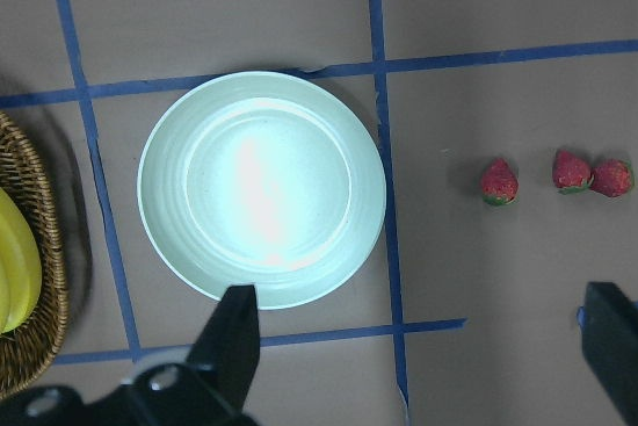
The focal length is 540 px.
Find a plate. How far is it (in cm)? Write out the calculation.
Position in the image: (261, 187)
Edge pixels: (141, 163), (382, 214)
Span in the image = √((382 − 141)² + (214 − 163)²) = 246 px
True span ≈ 19.6 cm
Distance = focal length × true span ÷ span in the image = 540 × 19.6 ÷ 246 = 43.0 cm
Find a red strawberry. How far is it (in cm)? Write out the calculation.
Position in the image: (499, 183)
Edge pixels: (499, 158), (499, 204)
Span in the image = 204 − 158 = 46 px
True span ≈ 4.0 cm
Distance = focal length × true span ÷ span in the image = 540 × 4.0 ÷ 46 = 47.0 cm
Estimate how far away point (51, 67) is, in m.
0.42
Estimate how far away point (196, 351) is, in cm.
11.1
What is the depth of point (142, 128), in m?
0.44
